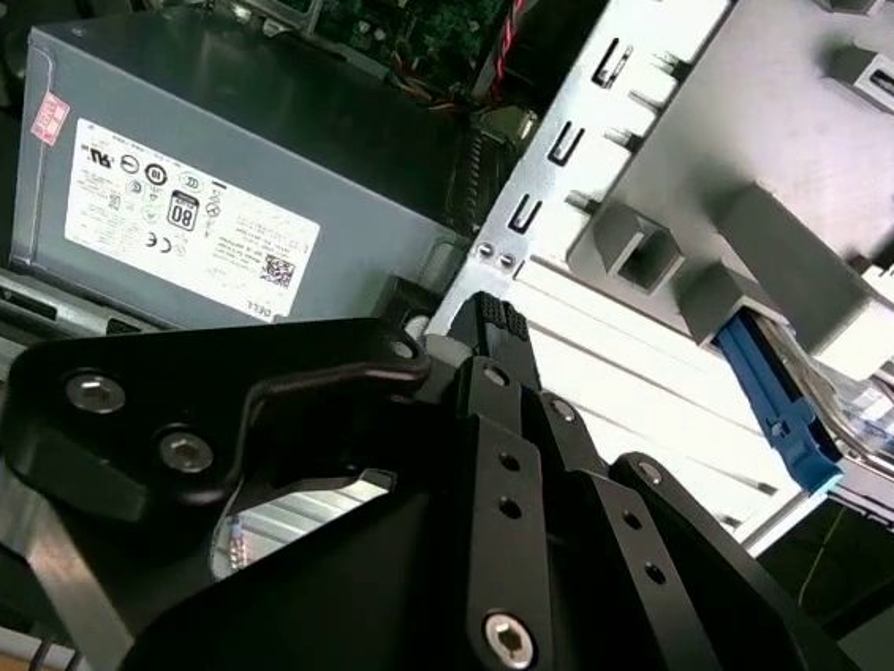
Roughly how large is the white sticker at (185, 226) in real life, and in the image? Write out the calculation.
Actual span ~ 7.7 cm
Opposite edges: (71, 177), (301, 276)
Span in pixels = sqrt((301 - 71)**2 + (276 - 177)**2) = 250 px
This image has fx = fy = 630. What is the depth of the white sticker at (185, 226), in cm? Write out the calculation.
Depth = focal length * actual span / span in pixels = 630 * 7.7 / 250 = 19.4 cm
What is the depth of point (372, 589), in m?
0.072
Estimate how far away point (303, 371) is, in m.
0.095
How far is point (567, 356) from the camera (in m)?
0.408
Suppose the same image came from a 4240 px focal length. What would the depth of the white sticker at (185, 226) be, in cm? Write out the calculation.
Depth = focal length * actual span / span in pixels = 4240 * 7.7 / 250 = 130.6 cm
